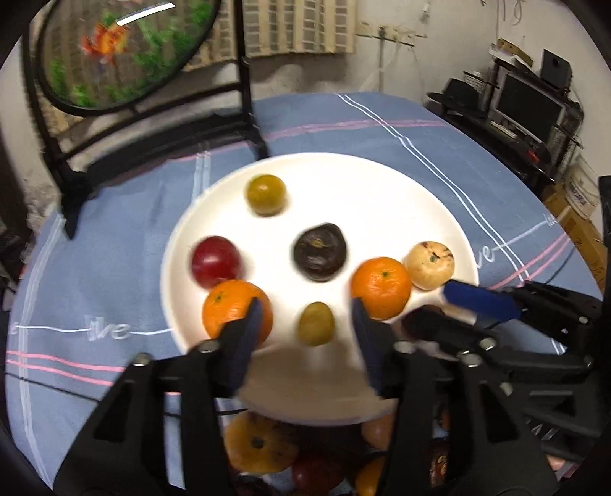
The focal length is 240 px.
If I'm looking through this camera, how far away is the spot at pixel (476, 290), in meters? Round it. 0.12
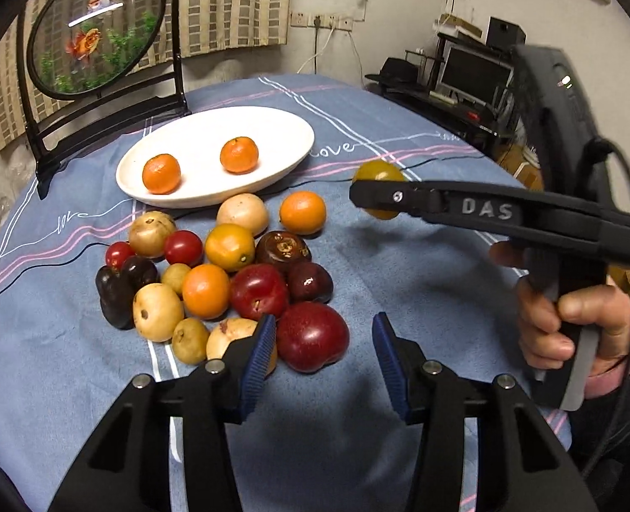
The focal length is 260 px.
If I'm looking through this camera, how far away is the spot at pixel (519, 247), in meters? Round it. 0.11
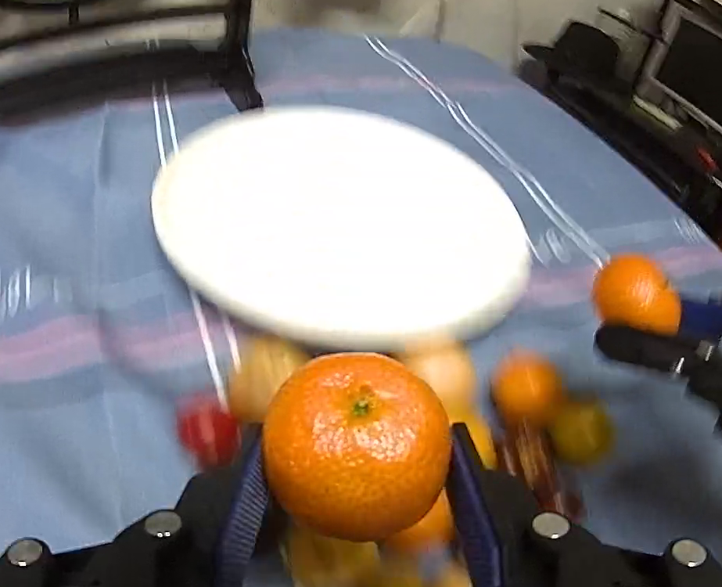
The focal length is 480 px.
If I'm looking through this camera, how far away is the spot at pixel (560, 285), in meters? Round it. 0.34
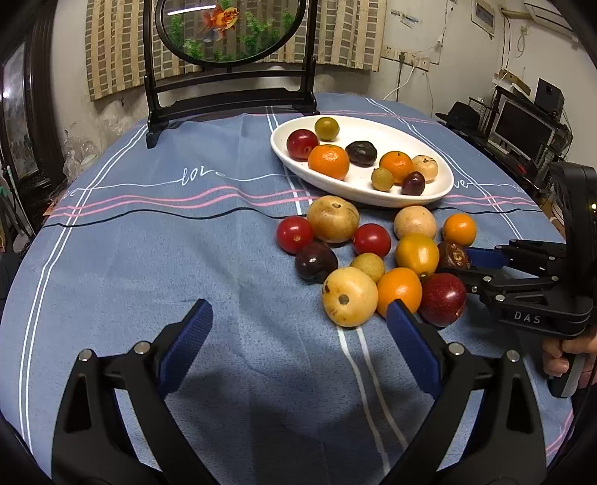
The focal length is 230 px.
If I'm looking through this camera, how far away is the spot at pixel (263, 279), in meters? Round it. 0.17
